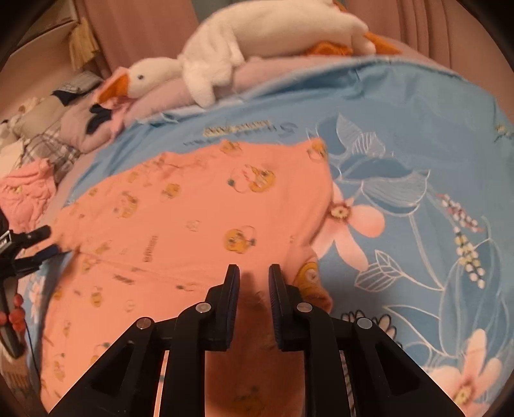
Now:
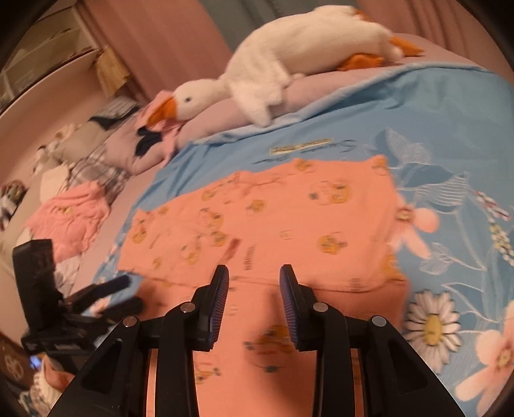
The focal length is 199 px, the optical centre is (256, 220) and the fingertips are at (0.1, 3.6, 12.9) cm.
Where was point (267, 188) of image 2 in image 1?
[187, 171]
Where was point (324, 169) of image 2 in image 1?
[251, 152]
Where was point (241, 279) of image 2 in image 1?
[139, 271]
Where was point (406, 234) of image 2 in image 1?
[339, 237]
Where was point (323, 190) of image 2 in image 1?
[244, 175]
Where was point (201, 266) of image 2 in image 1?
[108, 253]
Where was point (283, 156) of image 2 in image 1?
[215, 138]
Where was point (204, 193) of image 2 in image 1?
[130, 175]
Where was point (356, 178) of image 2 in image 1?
[285, 164]
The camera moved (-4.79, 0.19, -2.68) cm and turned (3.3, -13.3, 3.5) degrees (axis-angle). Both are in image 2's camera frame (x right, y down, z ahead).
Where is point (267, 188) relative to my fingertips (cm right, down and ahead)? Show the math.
Match in image 1: (187, 171)
Lens distortion: too large to triangulate
Depth ≈ 27.1 cm
Right of the camera = (x − centre x) × depth / focal length = (267 − 256) × 27.1 / 199 = 1.5 cm
Down from the camera = (y − centre y) × depth / focal length = (188 − 220) × 27.1 / 199 = -4.4 cm
Offset = (right, down, depth) − fingertips = (1.5, -4.4, 27.1) − (0.1, 3.6, 12.9) = (1.4, -8.0, 14.2) cm
Between the fingers? no
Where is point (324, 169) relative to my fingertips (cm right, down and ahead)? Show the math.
Match in image 1: (251, 152)
Lens distortion: too large to triangulate
Depth ≈ 24.3 cm
Right of the camera ≈ 8.9 cm
Down from the camera ≈ -6.7 cm
Offset = (right, down, depth) − fingertips = (8.9, -6.7, 24.3) − (0.1, 3.6, 12.9) = (8.8, -10.3, 11.4) cm
Between the fingers? no
